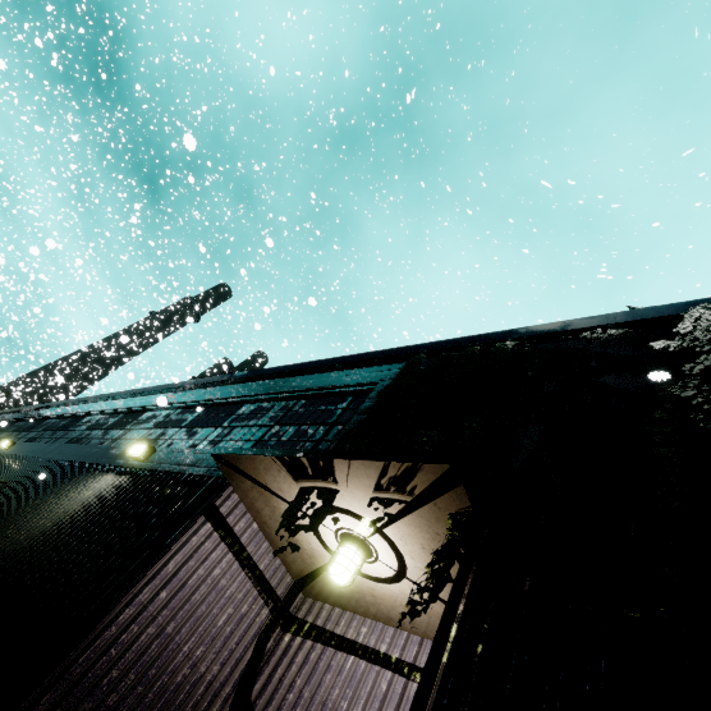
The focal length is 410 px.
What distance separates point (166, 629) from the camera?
4.01 metres

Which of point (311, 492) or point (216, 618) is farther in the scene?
point (216, 618)

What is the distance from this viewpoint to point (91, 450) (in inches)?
330

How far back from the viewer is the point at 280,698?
4.37 m

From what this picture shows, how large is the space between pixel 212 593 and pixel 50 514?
3683 mm

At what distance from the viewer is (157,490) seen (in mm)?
5480

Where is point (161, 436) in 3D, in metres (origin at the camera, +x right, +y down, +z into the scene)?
(-3.81, 1.61, 7.84)

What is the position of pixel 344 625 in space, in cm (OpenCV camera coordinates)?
(-14, 327, 486)

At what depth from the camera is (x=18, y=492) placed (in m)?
7.84

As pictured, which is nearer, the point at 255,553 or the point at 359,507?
the point at 359,507

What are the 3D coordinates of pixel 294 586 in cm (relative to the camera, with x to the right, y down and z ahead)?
(-83, 310, 538)

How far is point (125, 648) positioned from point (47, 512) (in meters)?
3.88

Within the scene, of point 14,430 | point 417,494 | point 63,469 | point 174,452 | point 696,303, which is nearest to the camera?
point 417,494

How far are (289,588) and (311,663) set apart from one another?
910 millimetres

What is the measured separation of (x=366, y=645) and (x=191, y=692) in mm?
1894

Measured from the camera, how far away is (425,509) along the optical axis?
3252 millimetres

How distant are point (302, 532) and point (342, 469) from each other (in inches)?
58.1

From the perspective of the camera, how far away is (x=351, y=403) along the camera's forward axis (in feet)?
19.1

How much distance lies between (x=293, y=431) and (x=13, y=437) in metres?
14.3

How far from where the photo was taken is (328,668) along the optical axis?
448 cm

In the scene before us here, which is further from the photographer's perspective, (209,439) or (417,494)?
(209,439)

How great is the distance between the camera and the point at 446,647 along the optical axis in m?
2.28

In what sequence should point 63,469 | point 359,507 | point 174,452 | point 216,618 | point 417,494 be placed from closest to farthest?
point 417,494, point 359,507, point 216,618, point 174,452, point 63,469
